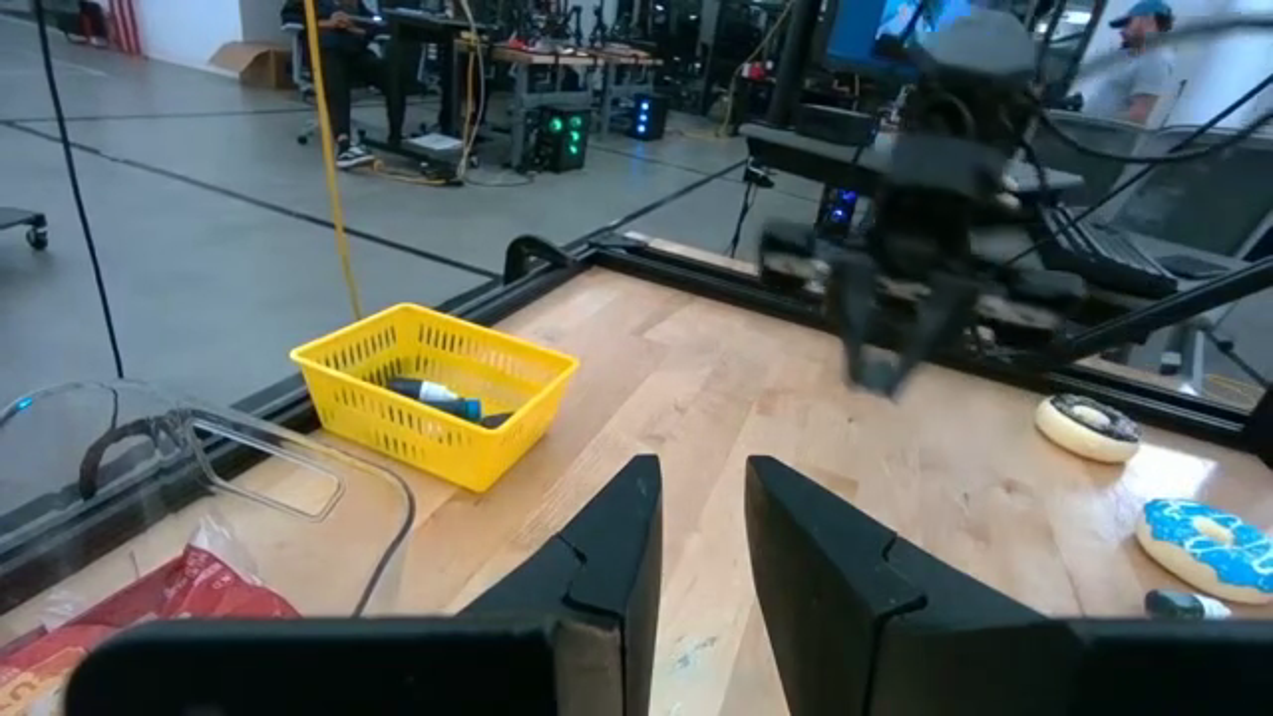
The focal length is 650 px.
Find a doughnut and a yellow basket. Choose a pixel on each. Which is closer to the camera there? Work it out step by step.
Doughnut: pixel (1214, 549), depth ≈ 42.0 cm
Yellow basket: pixel (408, 341), depth ≈ 48.5 cm
Compare the depths: 42.0 < 48.5
Closer: doughnut
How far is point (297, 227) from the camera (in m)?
2.991
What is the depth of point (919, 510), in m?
0.459
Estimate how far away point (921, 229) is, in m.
0.377
